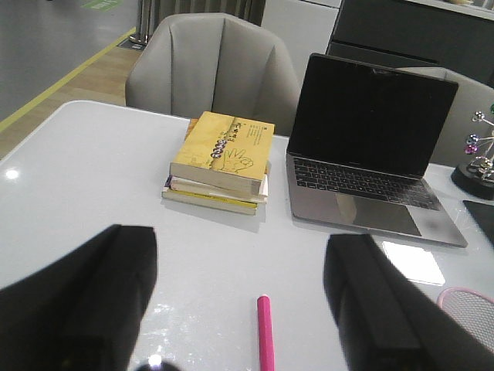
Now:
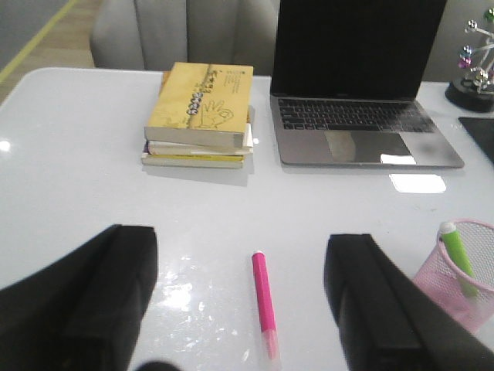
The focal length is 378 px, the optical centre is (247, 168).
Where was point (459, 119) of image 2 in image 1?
[464, 202]
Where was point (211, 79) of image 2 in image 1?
[236, 130]
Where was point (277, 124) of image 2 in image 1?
[291, 180]
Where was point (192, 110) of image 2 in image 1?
[216, 154]
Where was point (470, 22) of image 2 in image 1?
[477, 113]
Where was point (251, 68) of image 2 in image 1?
[272, 125]
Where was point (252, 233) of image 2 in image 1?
[259, 277]
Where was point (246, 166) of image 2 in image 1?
[259, 214]
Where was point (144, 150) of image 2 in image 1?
[166, 184]
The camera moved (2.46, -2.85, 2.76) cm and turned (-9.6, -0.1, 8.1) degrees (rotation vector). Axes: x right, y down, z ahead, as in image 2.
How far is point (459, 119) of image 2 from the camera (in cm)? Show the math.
In image 1: (464, 202)
Lens distortion: small
Without the rotation = (464, 202) rotated by (9.6, 0.1, -8.1) degrees = (464, 107)
Disparity in y = 107 - 119 = -12 px
Pixels from centre = 107 - 168 = -61 px
Depth = (focal length · move down - pixels from centre · move ahead) / disparity = (378 · (-2.85) - (-61) · 2.76) / (-12) = (-1077.3 - (-168.36)) / (-12) = -908.94 / (-12) = 75.7 cm
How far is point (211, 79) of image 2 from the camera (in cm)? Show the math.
In image 1: (236, 130)
Lens distortion: small
Without the rotation = (236, 130) rotated by (9.6, 0.1, -8.1) degrees = (226, 67)
Disparity in x = 226 - 211 = 15 px
Pixels from centre = 226 - 247 = -21 px
Depth = (focal length · move right - pixels from centre · move ahead) / disparity = (378 · 2.46 - (-21) · 2.76) / 15 = (929.88 - (-57.96)) / 15 = 987.84 / 15 = 65.9 cm
